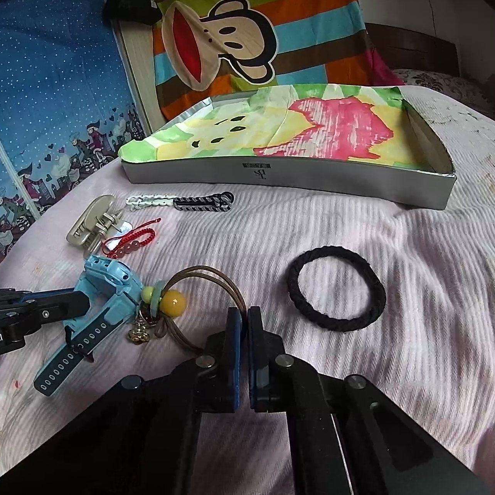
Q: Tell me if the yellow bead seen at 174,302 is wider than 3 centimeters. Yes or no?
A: no
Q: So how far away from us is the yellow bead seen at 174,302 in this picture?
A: That's 14.1 centimeters.
